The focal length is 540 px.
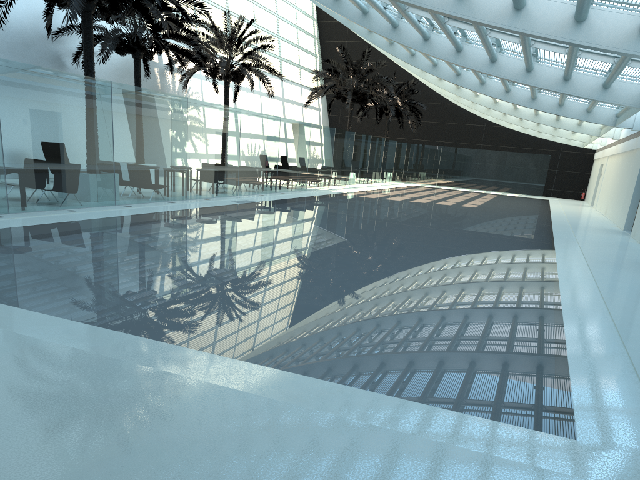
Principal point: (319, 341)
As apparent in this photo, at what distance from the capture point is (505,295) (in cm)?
751

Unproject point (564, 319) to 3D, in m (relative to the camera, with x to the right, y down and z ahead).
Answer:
(2.93, -0.27, 6.55)

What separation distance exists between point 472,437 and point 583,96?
1365 cm

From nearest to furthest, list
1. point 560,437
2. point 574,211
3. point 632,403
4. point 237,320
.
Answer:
point 560,437 < point 632,403 < point 237,320 < point 574,211

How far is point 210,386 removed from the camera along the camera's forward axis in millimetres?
3788

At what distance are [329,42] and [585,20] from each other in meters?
35.4

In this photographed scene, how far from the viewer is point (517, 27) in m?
8.79

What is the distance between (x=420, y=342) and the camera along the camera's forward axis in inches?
206

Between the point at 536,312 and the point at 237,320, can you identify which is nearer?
the point at 237,320

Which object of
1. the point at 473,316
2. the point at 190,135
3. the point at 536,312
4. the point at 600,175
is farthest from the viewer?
the point at 600,175

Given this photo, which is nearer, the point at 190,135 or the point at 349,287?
the point at 349,287

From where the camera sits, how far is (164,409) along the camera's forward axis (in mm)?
3416

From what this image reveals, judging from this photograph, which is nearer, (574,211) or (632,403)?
(632,403)

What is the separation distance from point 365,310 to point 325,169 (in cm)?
1962

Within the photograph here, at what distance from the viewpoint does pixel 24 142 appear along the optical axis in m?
10.2

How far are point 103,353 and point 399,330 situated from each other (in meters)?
2.83

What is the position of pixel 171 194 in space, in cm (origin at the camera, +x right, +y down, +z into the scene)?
(-396, -393, 1452)

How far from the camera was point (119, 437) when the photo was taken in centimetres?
305

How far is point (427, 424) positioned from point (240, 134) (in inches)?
614

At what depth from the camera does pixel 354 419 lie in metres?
3.55

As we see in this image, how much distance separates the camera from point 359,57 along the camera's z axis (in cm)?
3902

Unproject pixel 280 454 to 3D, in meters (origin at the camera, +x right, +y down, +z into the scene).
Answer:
(-0.22, 0.63, 3.03)

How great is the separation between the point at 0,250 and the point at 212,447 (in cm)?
604
